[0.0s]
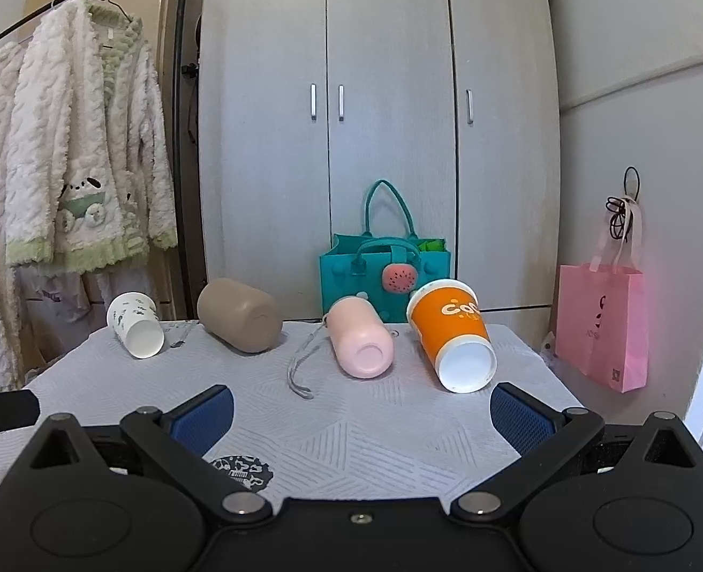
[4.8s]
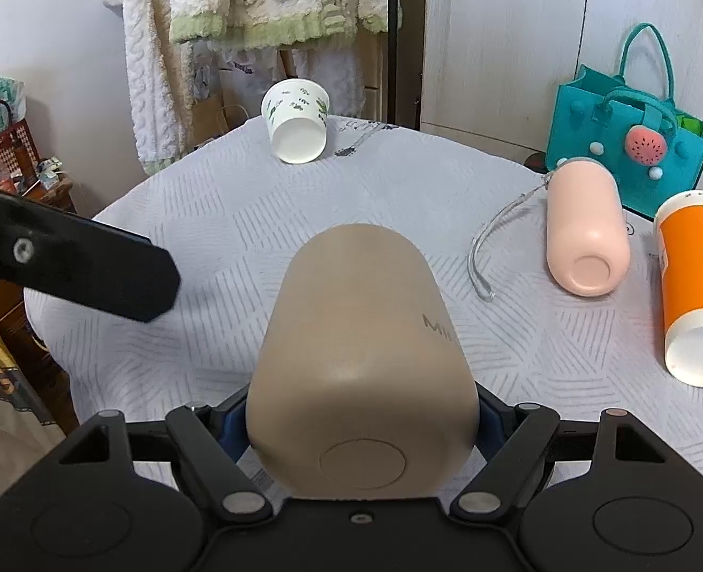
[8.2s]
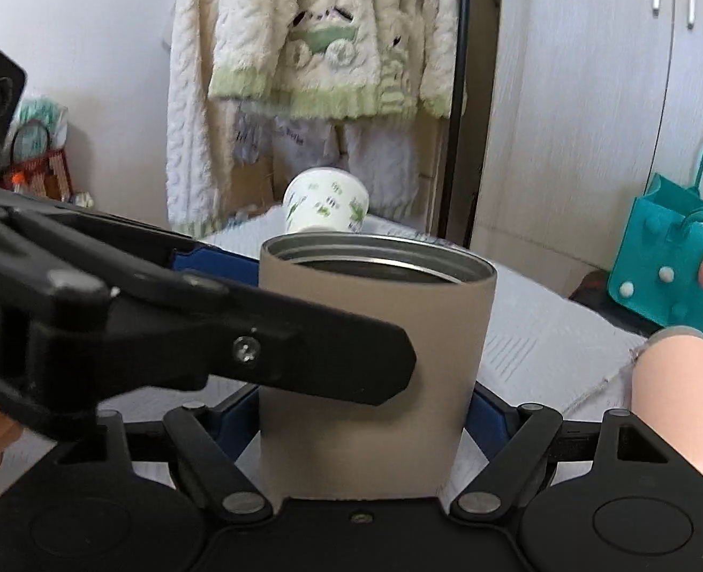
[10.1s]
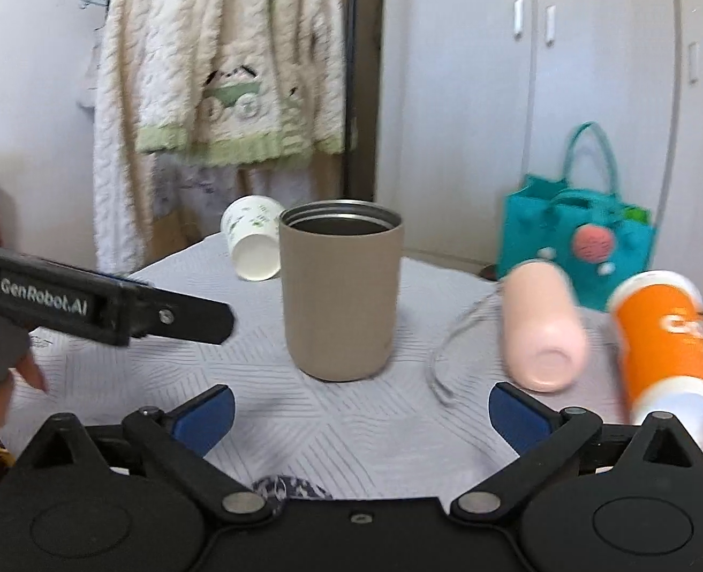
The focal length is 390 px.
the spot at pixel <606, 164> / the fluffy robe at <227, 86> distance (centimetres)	79.8
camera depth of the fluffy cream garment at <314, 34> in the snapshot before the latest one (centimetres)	54.4
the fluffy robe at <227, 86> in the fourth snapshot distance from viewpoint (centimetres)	64.9
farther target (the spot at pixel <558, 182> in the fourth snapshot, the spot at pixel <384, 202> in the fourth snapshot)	spot at pixel <384, 202> in the fourth snapshot
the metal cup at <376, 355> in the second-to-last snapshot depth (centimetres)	7.6
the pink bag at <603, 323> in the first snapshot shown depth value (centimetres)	79.4
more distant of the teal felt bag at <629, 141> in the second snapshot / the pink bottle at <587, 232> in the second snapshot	teal felt bag
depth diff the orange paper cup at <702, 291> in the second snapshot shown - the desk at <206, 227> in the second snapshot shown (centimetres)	-13.1
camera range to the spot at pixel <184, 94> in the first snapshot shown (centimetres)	119.8
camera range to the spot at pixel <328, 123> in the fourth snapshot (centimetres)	87.9
